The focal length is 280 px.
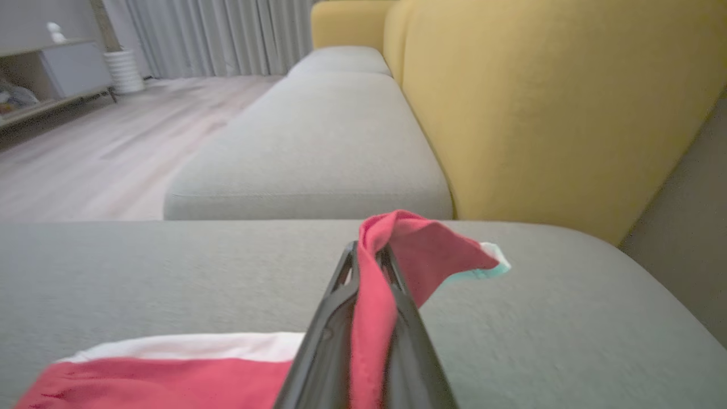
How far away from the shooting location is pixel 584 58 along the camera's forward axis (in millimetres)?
331

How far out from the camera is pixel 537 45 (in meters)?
0.35

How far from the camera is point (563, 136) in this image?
15.22 inches

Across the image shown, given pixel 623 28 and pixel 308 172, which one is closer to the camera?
pixel 623 28

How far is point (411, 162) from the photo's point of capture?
570 millimetres

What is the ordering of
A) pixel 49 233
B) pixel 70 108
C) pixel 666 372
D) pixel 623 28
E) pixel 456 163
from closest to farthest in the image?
1. pixel 666 372
2. pixel 623 28
3. pixel 49 233
4. pixel 456 163
5. pixel 70 108

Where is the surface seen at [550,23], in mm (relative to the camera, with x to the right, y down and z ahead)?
(228, -252, 332)

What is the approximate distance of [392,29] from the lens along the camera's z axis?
1.68 metres

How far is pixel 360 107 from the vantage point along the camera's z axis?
81.9 cm

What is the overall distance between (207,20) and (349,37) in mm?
1788

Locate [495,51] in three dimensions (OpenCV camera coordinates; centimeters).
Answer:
(19.8, -26.6, 41.6)

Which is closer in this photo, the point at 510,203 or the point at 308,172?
the point at 510,203

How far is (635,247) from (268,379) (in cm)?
65.0

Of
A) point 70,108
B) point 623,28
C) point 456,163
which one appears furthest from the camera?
point 70,108

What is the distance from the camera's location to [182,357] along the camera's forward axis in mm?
198

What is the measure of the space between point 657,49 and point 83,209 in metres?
1.69

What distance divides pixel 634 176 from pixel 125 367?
0.65 meters

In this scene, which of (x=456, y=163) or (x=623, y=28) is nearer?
(x=623, y=28)

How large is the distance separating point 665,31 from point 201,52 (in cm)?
397.2

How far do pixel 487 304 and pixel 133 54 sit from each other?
3.71 m

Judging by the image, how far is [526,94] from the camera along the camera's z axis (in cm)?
37.4

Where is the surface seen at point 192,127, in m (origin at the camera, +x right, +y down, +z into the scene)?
(-1.129, -0.665, 1.825)

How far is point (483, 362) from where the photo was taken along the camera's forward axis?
8.40 inches
